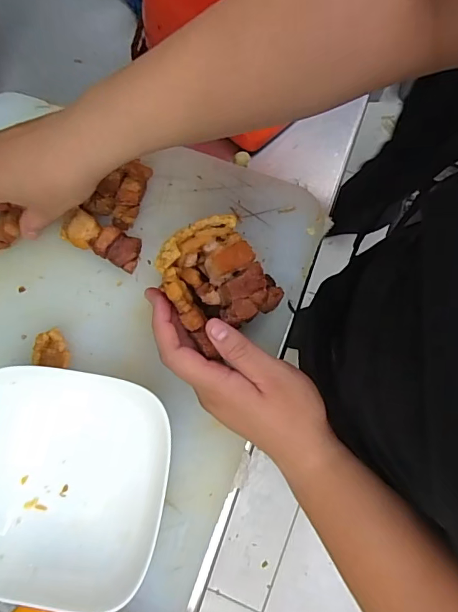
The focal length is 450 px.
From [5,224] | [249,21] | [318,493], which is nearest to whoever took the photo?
[249,21]

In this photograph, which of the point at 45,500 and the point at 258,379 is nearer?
the point at 258,379

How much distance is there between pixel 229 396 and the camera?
284 millimetres

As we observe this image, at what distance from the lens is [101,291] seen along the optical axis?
14.79 inches

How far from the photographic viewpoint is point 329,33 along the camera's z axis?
0.23m

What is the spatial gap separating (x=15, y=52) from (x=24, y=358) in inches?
12.90

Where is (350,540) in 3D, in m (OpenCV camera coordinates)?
(0.073, 0.141, 0.269)

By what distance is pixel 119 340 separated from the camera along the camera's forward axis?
36.6 cm

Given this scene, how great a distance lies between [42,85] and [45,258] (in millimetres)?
204

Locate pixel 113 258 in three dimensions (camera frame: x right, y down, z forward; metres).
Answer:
(-0.095, -0.039, 0.368)

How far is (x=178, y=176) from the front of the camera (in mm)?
398

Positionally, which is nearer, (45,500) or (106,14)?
(45,500)

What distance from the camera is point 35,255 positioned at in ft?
1.26

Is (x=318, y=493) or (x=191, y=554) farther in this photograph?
(x=191, y=554)

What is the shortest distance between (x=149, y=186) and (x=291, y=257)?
141 mm

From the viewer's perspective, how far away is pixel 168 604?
1.061ft

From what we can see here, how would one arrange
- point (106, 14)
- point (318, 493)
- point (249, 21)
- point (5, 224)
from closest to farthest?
point (249, 21), point (318, 493), point (5, 224), point (106, 14)

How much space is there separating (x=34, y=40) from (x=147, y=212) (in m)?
0.25

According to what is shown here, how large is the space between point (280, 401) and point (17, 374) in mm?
193

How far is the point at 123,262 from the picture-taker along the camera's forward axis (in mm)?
368

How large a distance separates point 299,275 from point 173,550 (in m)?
0.23

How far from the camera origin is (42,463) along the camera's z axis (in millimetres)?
340

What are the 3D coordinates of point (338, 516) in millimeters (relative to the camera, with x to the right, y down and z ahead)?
(67, 130, 276)
